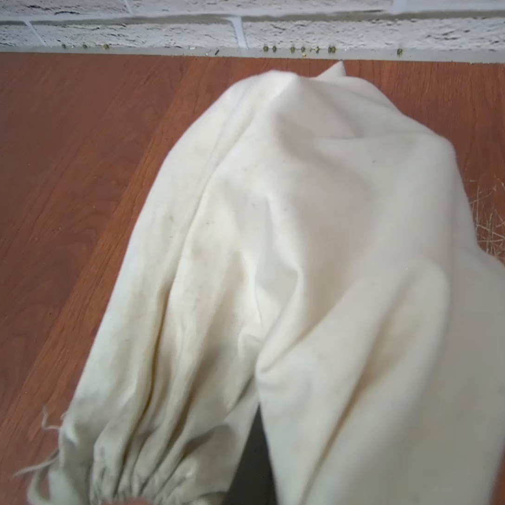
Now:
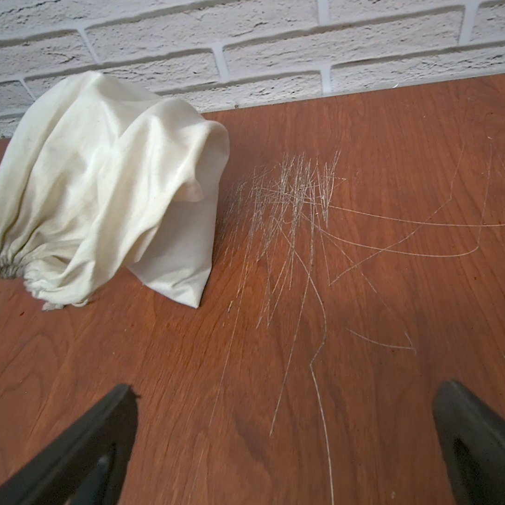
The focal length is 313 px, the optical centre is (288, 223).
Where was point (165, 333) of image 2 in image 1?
hidden
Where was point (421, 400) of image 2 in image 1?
out of view
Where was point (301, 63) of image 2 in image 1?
out of view
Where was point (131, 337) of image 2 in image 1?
hidden
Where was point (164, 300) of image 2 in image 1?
hidden
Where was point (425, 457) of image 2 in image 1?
out of view
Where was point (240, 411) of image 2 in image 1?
out of view
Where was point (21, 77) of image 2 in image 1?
out of view
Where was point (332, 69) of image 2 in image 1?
out of view
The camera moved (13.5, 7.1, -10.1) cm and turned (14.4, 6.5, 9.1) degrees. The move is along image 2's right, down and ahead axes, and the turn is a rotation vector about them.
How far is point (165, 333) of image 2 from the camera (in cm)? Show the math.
Match in image 1: hidden, so can't triangulate
Depth by eye ≈ 23.9 cm
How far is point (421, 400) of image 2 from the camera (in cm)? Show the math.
Match in image 1: out of view, so can't triangulate
Depth by eye ≈ 18.3 cm
